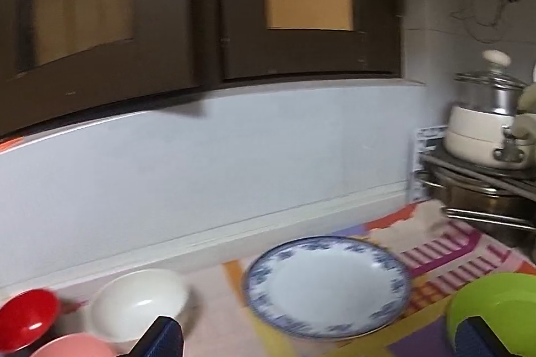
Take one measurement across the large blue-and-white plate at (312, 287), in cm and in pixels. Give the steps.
Actual size ≈ 21.2 cm
Opposite edges: (243, 288), (410, 288)
Apparent size = 410 - 243 = 167 px
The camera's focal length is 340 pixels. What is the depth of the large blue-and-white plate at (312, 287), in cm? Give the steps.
Depth = focal length · actual size / apparent size = 340 · 21.2 / 167 = 43.2 cm
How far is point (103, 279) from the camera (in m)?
0.40
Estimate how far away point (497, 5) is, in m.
0.42
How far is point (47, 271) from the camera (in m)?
0.36
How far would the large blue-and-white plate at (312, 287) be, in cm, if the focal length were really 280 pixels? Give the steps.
Depth = focal length · actual size / apparent size = 280 · 21.2 / 167 = 35.5 cm
